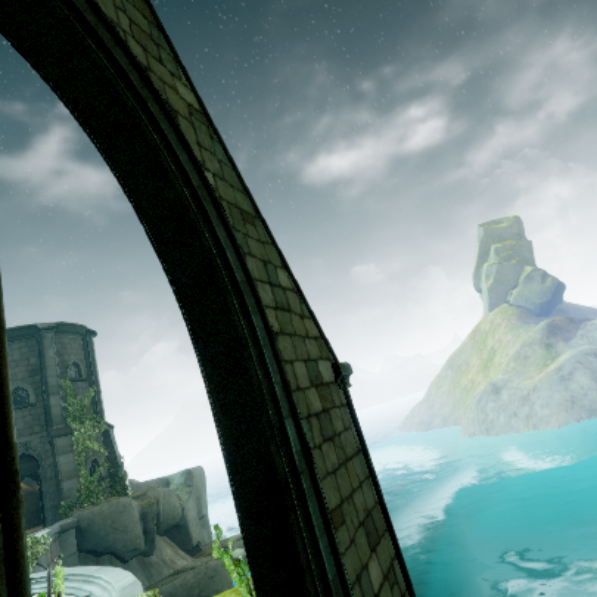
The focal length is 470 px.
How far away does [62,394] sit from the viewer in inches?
986

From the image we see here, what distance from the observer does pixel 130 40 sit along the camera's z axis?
4.30 metres

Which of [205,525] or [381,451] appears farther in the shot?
[381,451]

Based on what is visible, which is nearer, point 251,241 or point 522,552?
point 251,241

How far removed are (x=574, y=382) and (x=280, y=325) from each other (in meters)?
41.5

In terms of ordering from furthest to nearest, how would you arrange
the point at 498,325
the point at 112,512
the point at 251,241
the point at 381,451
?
the point at 381,451, the point at 498,325, the point at 112,512, the point at 251,241

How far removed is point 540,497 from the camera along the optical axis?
3301 centimetres

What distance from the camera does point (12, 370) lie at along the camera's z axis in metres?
24.4

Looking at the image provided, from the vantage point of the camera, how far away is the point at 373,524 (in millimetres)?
5687

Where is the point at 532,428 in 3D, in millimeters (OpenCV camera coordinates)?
(18824, 10127, 39742)

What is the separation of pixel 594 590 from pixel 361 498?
28.4 metres

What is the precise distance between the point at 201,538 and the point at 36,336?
15.4m

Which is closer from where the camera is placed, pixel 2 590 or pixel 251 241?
pixel 2 590

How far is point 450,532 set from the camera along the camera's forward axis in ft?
125

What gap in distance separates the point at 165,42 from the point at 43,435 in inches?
939

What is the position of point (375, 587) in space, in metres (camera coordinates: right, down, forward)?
(0.76, 2.84, 5.05)

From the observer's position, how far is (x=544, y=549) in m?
29.6

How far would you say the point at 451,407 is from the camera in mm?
64494

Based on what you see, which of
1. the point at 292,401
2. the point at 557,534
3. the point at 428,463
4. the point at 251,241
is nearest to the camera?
the point at 292,401

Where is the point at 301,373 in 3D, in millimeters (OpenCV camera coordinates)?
(26, 787, 5285)

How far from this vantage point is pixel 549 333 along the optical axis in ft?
158

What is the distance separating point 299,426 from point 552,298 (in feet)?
224

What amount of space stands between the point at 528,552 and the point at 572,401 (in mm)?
13482
